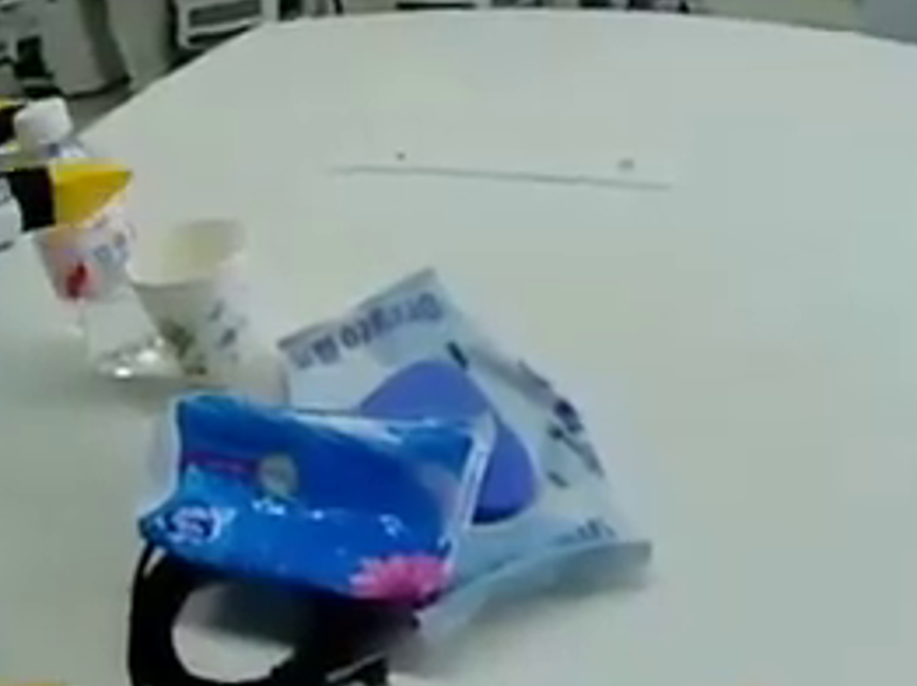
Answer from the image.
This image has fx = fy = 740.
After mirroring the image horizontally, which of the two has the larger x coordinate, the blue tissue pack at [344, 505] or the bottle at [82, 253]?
the bottle

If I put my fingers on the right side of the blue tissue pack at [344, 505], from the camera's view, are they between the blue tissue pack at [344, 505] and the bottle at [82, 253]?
no

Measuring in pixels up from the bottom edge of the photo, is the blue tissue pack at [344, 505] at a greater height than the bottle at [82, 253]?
no

